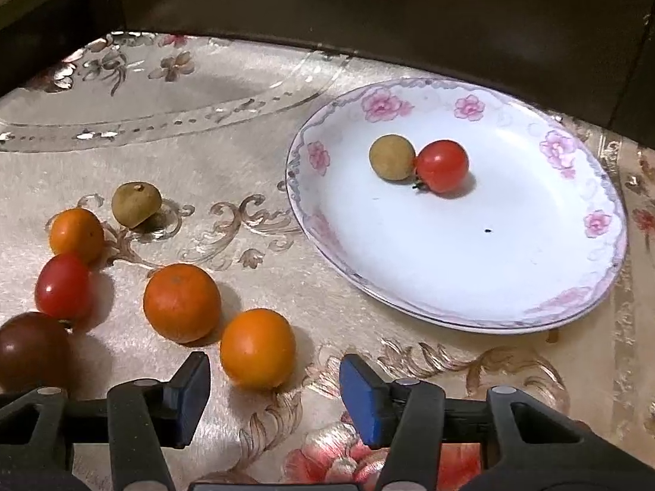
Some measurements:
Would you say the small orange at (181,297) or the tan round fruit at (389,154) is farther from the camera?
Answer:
The tan round fruit is the more distant one.
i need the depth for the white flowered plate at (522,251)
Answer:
20.0 cm from the camera.
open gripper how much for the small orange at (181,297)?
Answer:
It measures about 3.4 cm.
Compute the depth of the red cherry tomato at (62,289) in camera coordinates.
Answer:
Somewhere near 18.9 cm.
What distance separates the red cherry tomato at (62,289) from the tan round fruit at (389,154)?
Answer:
I get 18.0 cm.
